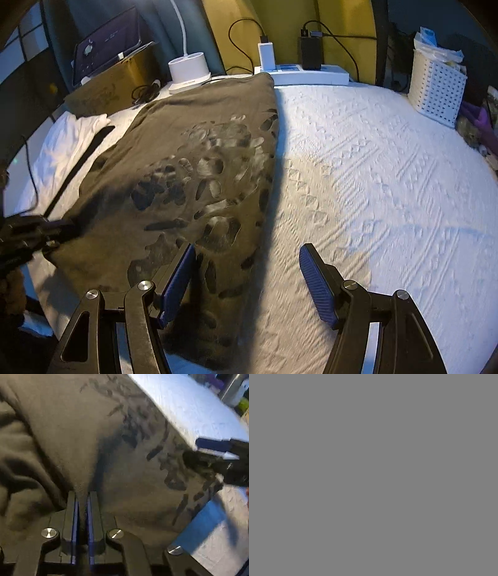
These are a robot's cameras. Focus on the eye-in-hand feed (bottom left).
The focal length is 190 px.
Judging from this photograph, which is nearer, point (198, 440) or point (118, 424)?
point (118, 424)

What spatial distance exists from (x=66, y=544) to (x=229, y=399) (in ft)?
2.096

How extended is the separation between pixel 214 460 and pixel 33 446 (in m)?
0.192

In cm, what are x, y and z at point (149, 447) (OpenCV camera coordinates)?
(3.0, -3.1, 21.3)

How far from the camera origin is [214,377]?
0.554m

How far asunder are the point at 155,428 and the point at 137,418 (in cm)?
2.8

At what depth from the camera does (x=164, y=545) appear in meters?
0.154

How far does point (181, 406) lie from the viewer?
364 millimetres

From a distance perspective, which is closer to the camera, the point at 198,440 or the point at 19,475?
the point at 19,475

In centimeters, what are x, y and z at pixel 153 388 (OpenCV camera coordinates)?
(6.8, -17.8, 36.1)

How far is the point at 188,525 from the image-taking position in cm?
19.9

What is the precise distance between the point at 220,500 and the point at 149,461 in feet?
0.459

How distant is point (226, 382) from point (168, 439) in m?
0.471

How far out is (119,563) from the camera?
0.072 metres

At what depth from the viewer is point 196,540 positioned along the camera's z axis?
0.193m

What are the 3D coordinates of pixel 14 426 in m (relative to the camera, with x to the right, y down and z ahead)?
(-0.103, -0.045, 0.151)

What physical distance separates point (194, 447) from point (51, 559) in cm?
27.9

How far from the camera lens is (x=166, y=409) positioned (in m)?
0.326

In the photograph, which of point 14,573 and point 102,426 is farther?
point 102,426

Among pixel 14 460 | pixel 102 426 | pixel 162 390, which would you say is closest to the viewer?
pixel 14 460

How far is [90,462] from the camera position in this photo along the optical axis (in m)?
0.154

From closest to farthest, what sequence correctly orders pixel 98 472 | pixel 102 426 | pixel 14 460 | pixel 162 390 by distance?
pixel 14 460 → pixel 98 472 → pixel 102 426 → pixel 162 390

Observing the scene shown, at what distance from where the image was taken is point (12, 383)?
16.7 cm
